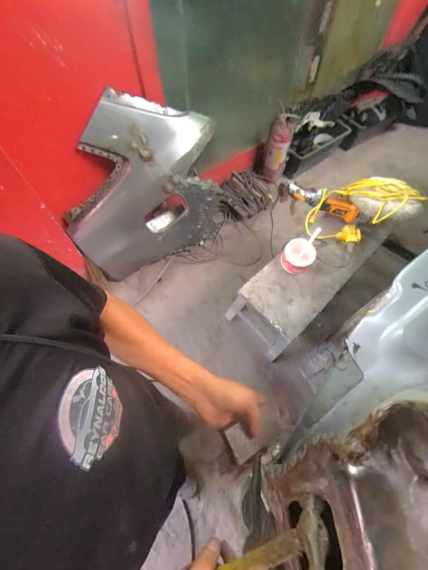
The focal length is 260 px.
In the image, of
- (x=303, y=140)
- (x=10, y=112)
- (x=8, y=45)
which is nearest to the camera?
(x=8, y=45)

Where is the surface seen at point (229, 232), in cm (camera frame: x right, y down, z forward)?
(10.4, -35.8, 175.4)

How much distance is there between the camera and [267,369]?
1.34 meters

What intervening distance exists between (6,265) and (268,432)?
3.260 feet

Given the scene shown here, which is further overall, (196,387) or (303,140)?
(303,140)

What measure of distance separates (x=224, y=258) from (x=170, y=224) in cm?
40.5

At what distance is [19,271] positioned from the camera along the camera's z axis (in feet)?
0.75

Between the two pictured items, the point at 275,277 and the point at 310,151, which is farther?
the point at 310,151

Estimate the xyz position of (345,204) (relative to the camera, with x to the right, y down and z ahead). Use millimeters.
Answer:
(509, -314, 1001)

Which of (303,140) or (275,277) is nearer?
(275,277)

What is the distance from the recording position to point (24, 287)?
0.23 meters

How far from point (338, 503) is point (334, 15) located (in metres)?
2.57

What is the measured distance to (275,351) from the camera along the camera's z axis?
1210 mm

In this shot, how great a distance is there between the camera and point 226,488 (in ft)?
3.66

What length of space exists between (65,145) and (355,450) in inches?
55.49

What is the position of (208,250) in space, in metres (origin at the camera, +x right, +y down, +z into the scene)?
(-0.033, -0.218, 1.647)

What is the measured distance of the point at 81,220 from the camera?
123.7 centimetres

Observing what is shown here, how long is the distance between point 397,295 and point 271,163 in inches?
55.87

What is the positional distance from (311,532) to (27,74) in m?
1.42

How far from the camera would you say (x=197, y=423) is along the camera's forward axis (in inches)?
44.55

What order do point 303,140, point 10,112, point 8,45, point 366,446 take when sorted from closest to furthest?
point 366,446 < point 8,45 < point 10,112 < point 303,140

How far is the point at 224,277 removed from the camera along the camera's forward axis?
5.268ft

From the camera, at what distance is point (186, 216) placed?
4.735 feet
